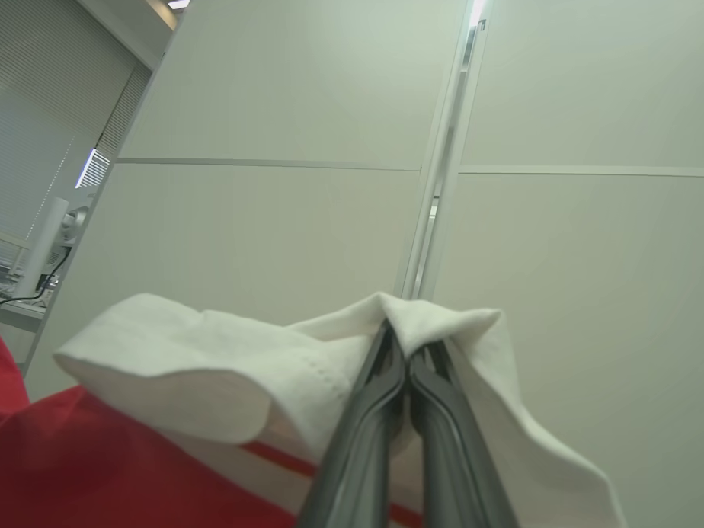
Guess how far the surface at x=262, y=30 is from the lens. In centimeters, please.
119.2cm.
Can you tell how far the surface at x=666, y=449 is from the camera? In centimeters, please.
46.3cm.
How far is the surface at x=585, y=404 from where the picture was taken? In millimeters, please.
530mm.
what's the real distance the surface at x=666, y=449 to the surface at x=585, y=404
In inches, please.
4.8in.
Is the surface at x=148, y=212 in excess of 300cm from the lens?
No.
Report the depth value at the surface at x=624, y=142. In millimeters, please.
652mm.
